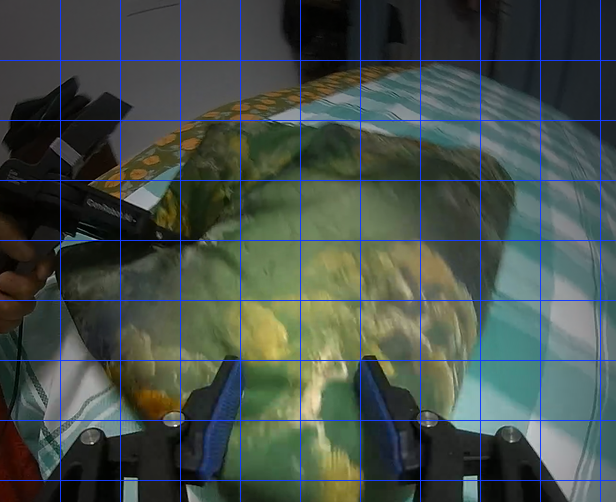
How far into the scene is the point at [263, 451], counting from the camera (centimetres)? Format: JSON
{"estimate_cm": 8.2}
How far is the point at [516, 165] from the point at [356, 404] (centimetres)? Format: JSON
{"estimate_cm": 46.3}
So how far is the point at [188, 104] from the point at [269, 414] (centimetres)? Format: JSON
{"estimate_cm": 211.7}
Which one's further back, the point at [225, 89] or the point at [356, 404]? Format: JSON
{"estimate": "point at [225, 89]"}
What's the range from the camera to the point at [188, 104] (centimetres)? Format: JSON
{"estimate_cm": 172.6}
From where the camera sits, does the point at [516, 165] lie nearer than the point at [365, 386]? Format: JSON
{"estimate": false}
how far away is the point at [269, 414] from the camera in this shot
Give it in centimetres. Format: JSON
{"estimate_cm": 9.3}
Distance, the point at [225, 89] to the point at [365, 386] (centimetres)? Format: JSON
{"estimate_cm": 229.4}
